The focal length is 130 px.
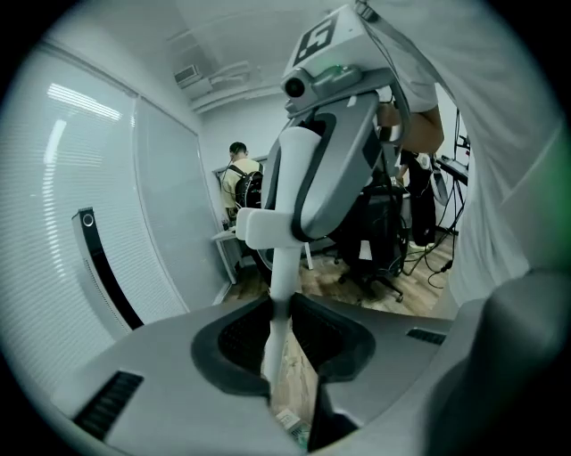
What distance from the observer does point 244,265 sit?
7.906 ft

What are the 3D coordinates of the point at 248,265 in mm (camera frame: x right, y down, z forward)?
(-639, 693, 2401)

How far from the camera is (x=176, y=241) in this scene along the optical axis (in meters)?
1.068

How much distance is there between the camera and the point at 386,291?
1038 millimetres

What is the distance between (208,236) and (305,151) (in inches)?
73.85

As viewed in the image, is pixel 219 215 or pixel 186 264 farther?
pixel 219 215

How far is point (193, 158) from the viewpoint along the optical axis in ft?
5.105

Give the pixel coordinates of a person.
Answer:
(236, 179)

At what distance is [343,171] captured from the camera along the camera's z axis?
7.2 cm

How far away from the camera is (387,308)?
0.865 meters

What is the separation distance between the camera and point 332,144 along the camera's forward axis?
0.079m

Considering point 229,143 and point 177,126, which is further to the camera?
point 229,143

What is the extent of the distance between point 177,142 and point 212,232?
128.1 centimetres

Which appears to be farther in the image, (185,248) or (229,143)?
(229,143)

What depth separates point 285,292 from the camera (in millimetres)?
86

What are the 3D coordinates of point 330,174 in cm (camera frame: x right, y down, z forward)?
(2.9, -3.3, 7.6)

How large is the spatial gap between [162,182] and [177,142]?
0.679 m

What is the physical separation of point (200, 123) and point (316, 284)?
3097 mm
